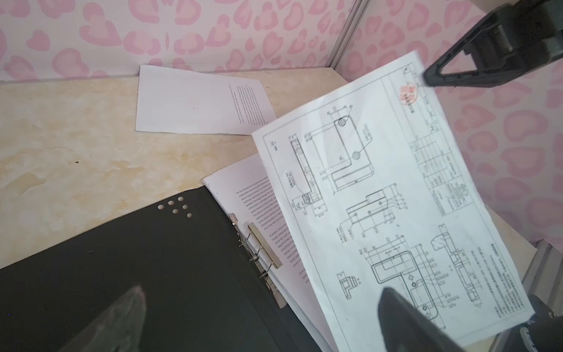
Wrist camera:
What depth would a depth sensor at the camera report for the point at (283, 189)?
28.2 cm
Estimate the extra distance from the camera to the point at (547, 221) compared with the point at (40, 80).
21.3 cm
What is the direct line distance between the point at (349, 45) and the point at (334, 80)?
14.4 cm
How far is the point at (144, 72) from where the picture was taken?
50.4 cm
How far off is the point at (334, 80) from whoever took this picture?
81.8 cm
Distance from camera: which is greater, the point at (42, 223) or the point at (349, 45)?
the point at (349, 45)
